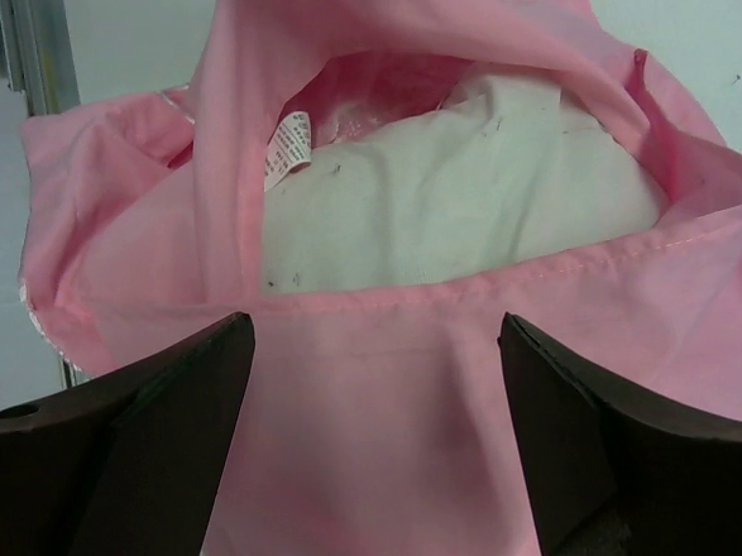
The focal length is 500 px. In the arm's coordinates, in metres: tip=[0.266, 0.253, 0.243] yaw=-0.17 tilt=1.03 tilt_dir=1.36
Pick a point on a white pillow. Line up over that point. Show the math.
White pillow: at (504, 177)
Going straight down, the gripper lands at: (374, 328)
Offset right in the picture ≈ 0.059 m
Offset up in the picture ≈ 0.069 m
Picture right, in the arm's axes = (cos(yaw), sin(yaw)) = (cos(-0.17), sin(-0.17)) = (0.986, -0.169)
Picture up, in the arm's axes = (-sin(yaw), cos(yaw)) = (0.169, 0.986)
Move = offset right × picture right + offset up × picture up = 0.059 × (0.986, -0.169) + 0.069 × (0.169, 0.986) = (0.070, 0.058) m
Target = tip + move = (0.266, 0.253) + (0.070, 0.058) = (0.336, 0.311) m
Distance to move = √(0.070² + 0.058²) = 0.091 m
Lined up already (within 0.02 m)? 0.091 ≥ 0.02, so no
